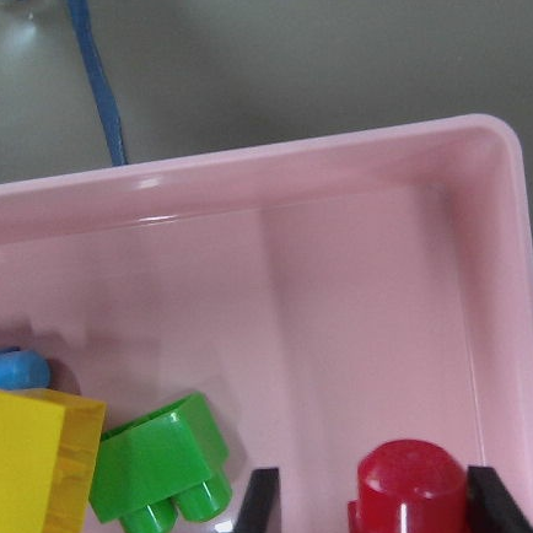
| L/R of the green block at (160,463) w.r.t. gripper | Left |
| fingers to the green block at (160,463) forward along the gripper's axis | 11 centimetres |
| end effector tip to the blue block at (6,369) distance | 21 centimetres |
